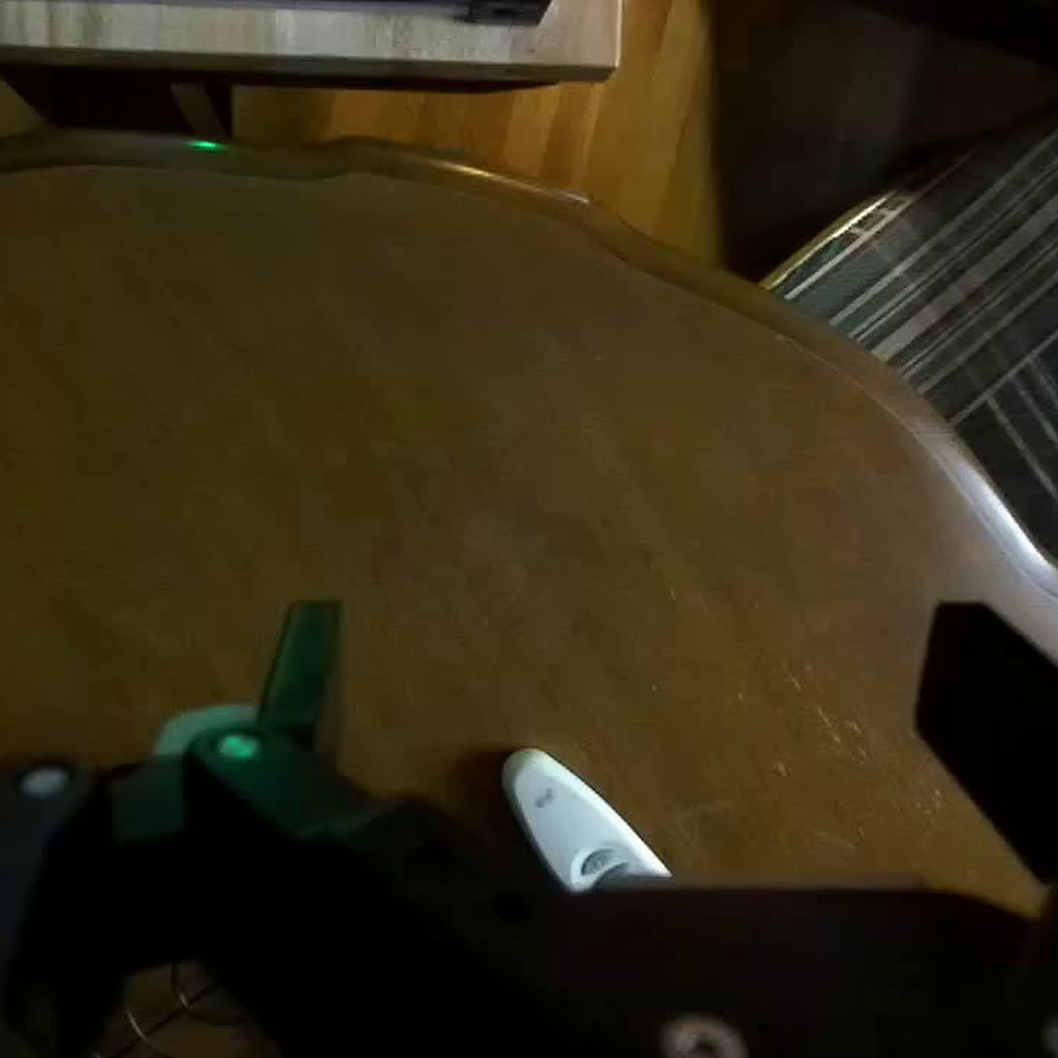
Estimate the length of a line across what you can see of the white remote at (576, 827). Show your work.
True size ≈ 4.4 cm
Endpoints: (542, 859), (605, 801)
Size in pixels = √((605 - 542)² + (859 - 801)²) = 86 px
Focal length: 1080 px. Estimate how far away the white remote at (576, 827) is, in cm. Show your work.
Depth = focal length × true size / size in pixels = 1080 × 4.4 / 86 = 55.3 cm
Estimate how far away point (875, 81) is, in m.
1.303
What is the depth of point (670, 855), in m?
0.593
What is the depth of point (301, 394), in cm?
54.7
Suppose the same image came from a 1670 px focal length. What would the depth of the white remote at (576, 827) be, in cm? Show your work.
Depth = focal length × true size / size in pixels = 1670 × 4.4 / 86 = 85.4 cm
